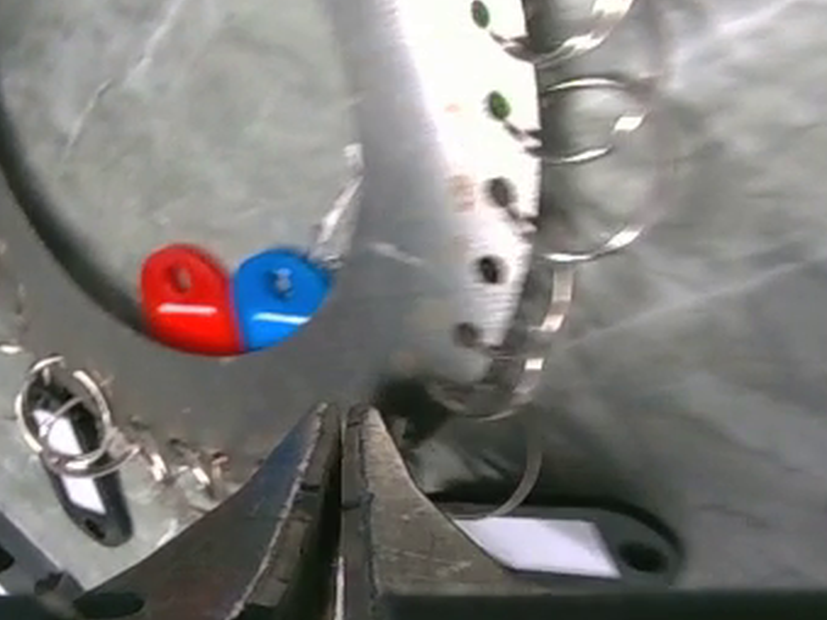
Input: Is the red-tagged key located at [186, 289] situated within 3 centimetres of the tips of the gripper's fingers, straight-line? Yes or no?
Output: no
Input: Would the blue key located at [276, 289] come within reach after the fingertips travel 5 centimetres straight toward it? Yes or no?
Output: yes
